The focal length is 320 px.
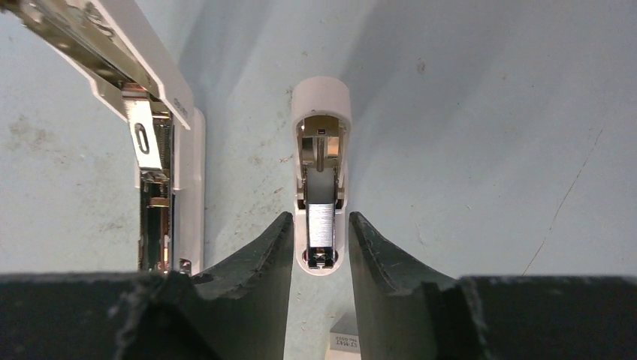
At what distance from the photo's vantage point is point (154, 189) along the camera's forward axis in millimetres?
152

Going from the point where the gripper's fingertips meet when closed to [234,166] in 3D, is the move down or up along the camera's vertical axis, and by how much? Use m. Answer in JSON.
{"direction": "up", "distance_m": 0.026}

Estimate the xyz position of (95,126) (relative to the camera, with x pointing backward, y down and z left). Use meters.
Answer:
(-0.176, -0.030, 0.124)

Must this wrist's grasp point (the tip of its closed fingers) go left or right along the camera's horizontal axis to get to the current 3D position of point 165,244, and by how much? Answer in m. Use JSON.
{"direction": "left", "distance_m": 0.075}

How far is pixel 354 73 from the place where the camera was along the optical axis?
0.578 ft

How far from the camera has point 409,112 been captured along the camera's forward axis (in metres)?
0.18

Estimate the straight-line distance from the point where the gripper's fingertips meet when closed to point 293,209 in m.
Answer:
0.04

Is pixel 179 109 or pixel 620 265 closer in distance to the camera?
pixel 179 109

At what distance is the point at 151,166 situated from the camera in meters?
0.15

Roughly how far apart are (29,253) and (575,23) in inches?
13.08

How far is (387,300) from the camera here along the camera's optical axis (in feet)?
0.25

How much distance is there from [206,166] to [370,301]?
0.12 meters

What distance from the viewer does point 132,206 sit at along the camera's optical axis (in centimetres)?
18.2

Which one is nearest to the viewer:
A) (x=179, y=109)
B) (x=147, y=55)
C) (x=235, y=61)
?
(x=147, y=55)

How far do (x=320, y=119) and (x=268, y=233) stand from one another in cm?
4.5

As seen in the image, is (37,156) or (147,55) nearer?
(147,55)

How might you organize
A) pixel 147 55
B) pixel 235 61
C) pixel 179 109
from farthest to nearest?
pixel 235 61, pixel 179 109, pixel 147 55

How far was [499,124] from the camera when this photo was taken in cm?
18.1

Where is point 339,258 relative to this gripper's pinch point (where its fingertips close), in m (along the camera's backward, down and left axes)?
(-0.031, 0.025, -0.011)

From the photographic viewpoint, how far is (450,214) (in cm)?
18.6

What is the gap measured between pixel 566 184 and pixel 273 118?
0.17 meters

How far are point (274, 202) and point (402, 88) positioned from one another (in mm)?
95

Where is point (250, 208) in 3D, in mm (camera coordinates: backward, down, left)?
(-183, 16, 40)

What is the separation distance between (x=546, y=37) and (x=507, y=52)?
23mm

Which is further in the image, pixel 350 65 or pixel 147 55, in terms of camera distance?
pixel 350 65

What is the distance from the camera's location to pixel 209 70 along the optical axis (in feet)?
0.57

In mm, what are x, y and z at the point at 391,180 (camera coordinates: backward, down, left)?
(-183, 0, -40)
